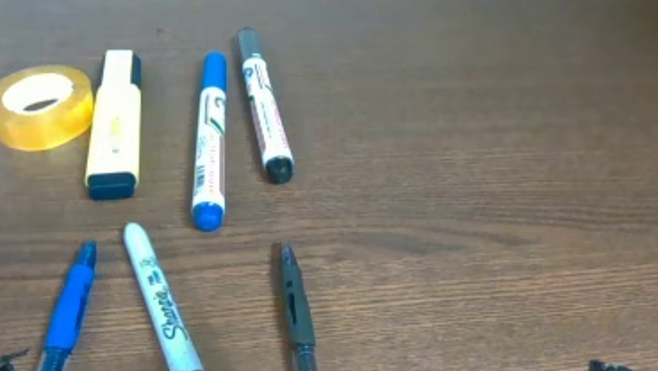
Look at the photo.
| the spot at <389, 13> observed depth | 458 mm |
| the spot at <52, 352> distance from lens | 228 mm |
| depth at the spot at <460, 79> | 403 mm |
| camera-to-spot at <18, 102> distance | 316 mm |
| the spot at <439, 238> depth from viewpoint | 300 mm |
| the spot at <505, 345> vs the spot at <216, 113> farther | The spot at <216, 113> |
